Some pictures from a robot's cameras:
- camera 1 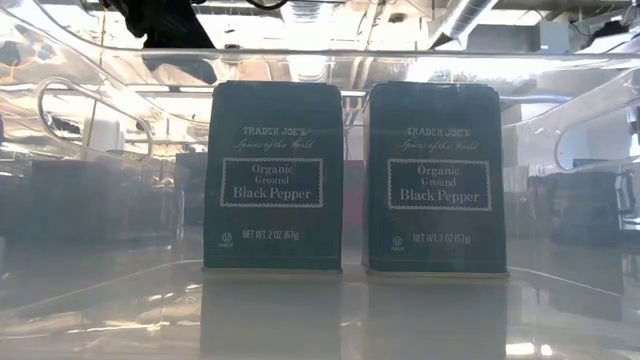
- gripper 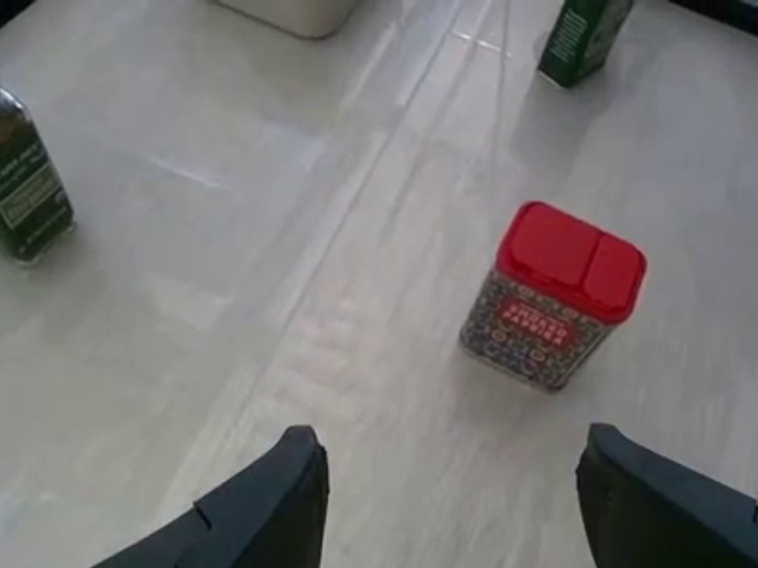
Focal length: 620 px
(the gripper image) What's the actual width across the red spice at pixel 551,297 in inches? 2.5 inches
